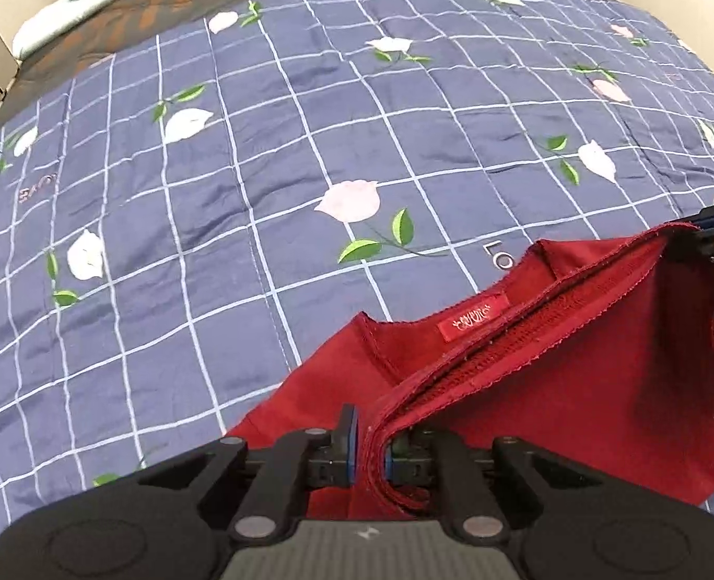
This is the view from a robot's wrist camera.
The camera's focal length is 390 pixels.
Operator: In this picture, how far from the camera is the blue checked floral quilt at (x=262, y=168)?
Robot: About 0.322 meters.
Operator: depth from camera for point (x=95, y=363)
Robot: About 0.266 meters.
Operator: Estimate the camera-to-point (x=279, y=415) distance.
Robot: About 0.235 meters.
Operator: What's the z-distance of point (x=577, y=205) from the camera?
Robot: About 0.313 meters.
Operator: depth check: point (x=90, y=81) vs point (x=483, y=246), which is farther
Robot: Point (x=90, y=81).
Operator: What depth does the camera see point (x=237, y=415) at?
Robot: About 0.252 meters.
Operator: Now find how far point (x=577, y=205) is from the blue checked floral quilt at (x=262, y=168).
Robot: About 0.287 meters.
